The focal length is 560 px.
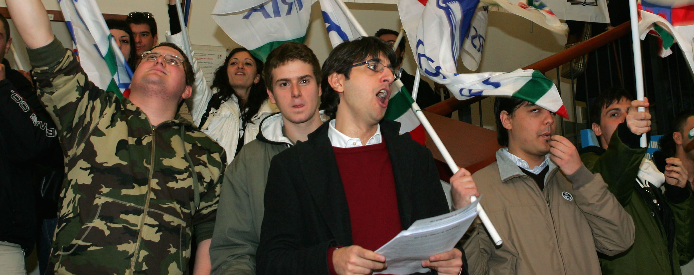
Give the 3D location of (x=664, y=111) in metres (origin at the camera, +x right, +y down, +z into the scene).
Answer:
(2.27, -0.18, 4.03)

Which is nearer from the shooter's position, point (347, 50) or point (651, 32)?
point (347, 50)

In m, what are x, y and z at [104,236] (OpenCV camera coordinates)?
(-0.85, 0.35, 1.98)

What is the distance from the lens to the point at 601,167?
2641mm

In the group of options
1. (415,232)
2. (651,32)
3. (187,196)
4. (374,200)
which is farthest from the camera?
(651,32)

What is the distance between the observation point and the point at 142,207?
2072 millimetres

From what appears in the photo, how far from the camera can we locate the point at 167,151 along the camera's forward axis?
2.25m

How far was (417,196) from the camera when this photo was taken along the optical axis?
191 cm

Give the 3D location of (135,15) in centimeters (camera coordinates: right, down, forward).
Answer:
(-149, -86, 398)

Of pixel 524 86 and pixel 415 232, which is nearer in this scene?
pixel 415 232

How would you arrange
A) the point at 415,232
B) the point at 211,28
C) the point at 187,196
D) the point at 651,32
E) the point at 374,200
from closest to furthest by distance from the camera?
the point at 415,232 → the point at 374,200 → the point at 187,196 → the point at 651,32 → the point at 211,28

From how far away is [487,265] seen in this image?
2.35 metres

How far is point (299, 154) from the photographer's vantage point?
74.5 inches

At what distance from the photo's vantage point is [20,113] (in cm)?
244

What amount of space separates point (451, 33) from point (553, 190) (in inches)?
35.7

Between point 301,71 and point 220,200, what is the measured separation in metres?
0.69

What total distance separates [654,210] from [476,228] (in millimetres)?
1232

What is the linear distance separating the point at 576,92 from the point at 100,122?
395cm

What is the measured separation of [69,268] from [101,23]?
1.36 meters

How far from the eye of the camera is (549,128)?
8.72ft

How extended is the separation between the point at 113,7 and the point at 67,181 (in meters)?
3.33

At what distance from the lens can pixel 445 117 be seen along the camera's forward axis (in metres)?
3.67

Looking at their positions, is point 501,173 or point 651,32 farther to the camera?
point 651,32
